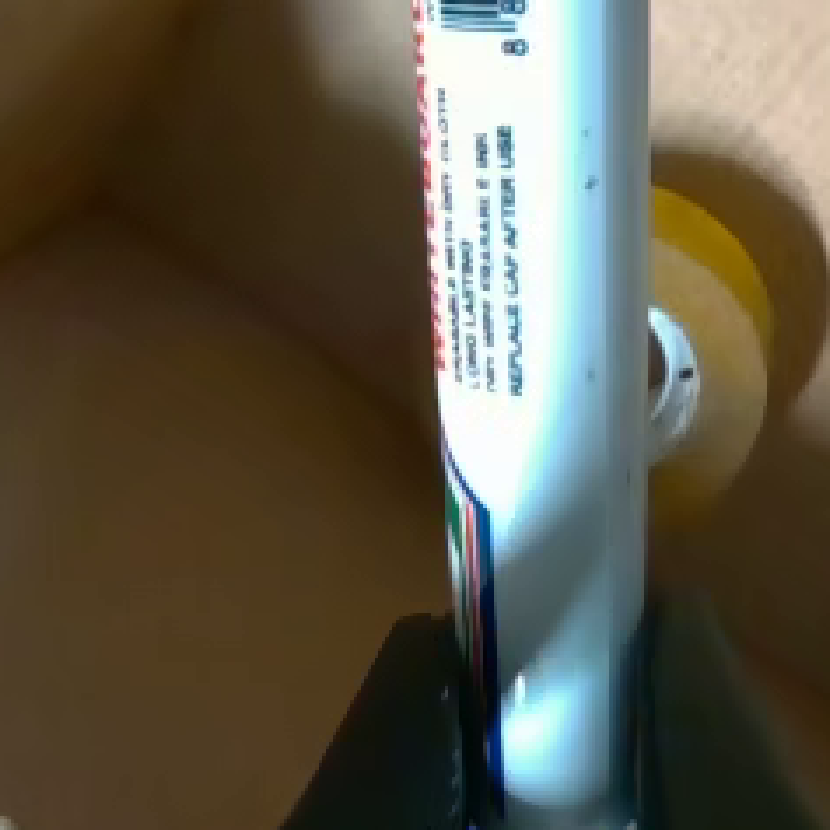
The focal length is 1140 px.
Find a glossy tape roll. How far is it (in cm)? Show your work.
Pixel: (709, 313)
Endpoints: (710, 218), (710, 502)
Apparent span = 502 - 218 = 284 px
Real span ≈ 4.5 cm
Depth = focal length × real span / apparent span = 1140 × 4.5 / 284 = 18.1 cm
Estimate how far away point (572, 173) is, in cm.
6.8
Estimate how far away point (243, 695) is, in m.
0.152
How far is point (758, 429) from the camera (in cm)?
17.7
